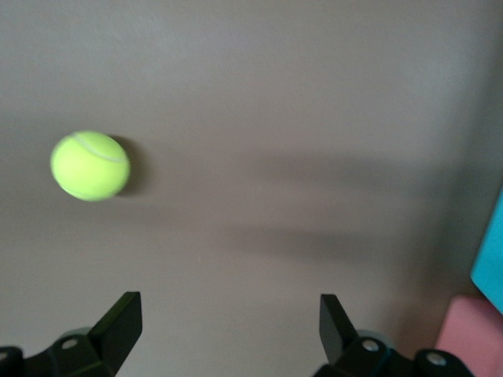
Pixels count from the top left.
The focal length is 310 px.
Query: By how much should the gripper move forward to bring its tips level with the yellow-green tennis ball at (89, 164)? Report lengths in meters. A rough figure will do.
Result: Around 0.13 m.
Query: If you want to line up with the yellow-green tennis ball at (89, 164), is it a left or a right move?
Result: Left.
